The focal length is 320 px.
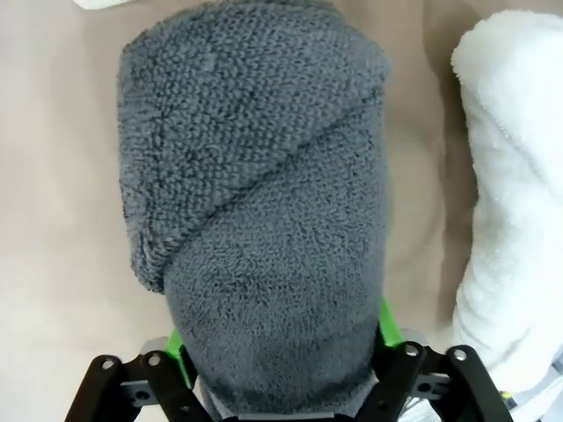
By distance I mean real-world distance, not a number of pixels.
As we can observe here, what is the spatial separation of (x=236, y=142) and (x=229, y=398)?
0.280 ft

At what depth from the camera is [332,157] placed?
7.7cm

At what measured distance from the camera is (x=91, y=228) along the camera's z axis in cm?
13.7

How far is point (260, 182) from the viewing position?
0.076 m

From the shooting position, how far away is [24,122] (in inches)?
4.44

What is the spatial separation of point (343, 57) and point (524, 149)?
0.083m

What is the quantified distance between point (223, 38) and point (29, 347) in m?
0.223

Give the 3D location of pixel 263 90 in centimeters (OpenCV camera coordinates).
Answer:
(-0.4, -2.8, 6.8)

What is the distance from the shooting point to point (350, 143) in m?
0.078

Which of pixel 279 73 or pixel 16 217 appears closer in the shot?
pixel 279 73

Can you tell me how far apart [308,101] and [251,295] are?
51 mm

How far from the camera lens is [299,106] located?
70mm

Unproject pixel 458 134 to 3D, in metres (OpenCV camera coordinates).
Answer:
(0.097, -0.044, 0.151)

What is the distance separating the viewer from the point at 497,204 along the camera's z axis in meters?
0.120

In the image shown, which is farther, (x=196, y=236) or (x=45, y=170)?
(x=45, y=170)

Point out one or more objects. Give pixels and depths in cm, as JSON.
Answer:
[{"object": "white towel", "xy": [515, 194], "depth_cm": 10.7}, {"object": "dark grey towel", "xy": [265, 221], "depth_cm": 7.8}]

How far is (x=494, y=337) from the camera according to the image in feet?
0.455

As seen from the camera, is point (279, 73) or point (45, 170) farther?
point (45, 170)
